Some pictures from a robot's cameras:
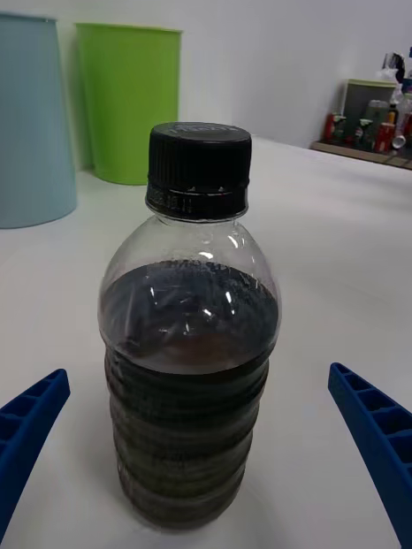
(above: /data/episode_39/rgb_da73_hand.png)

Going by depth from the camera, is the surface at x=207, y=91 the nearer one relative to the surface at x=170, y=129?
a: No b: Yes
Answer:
a
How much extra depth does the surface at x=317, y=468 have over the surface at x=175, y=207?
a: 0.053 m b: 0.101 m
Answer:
b
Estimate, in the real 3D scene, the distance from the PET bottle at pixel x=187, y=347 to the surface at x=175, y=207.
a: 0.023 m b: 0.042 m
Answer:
b
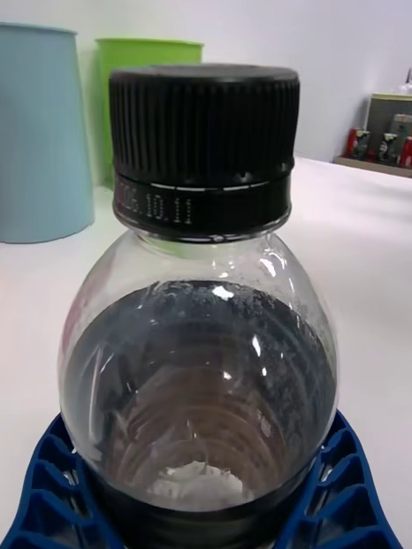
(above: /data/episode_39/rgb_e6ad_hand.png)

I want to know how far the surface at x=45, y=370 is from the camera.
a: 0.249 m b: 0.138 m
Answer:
a
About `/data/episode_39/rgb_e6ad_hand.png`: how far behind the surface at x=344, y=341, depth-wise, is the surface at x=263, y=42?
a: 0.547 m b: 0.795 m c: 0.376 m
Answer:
a
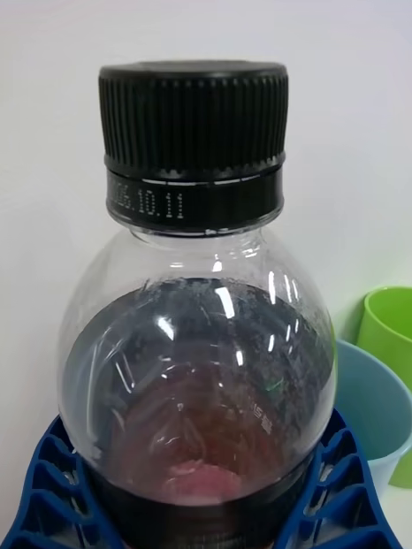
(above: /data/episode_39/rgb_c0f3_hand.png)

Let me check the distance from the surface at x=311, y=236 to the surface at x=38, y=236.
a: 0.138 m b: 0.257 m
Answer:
b
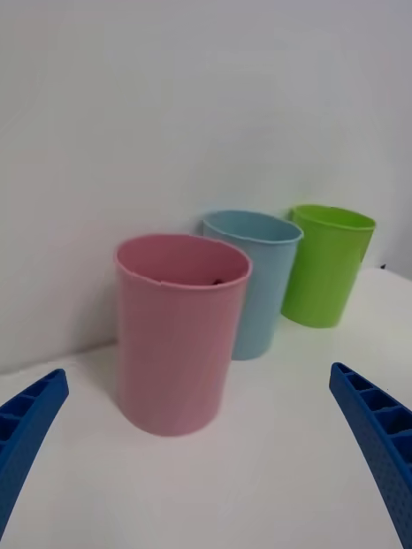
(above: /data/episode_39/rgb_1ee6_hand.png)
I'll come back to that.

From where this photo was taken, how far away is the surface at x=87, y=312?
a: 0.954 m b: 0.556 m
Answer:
b
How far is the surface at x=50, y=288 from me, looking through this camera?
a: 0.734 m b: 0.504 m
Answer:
b
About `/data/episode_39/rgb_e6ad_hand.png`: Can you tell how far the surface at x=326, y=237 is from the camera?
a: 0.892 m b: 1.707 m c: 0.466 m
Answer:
c
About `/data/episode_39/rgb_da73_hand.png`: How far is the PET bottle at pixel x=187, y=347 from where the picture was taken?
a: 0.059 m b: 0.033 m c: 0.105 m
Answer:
c
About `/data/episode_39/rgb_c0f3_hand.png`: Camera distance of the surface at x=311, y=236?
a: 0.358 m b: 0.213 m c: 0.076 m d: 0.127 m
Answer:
a
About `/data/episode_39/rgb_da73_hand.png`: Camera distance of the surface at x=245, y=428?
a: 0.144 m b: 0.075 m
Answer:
a
